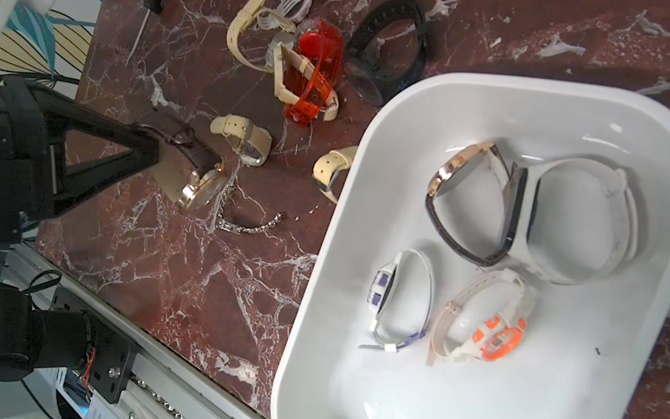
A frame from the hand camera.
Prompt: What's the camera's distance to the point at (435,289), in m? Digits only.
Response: 0.280

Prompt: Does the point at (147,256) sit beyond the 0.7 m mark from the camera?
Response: no

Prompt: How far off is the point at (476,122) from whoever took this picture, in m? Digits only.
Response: 0.266

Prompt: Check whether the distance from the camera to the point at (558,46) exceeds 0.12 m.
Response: yes

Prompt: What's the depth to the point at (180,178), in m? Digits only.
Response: 0.276

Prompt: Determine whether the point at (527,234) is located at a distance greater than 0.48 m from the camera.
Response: no

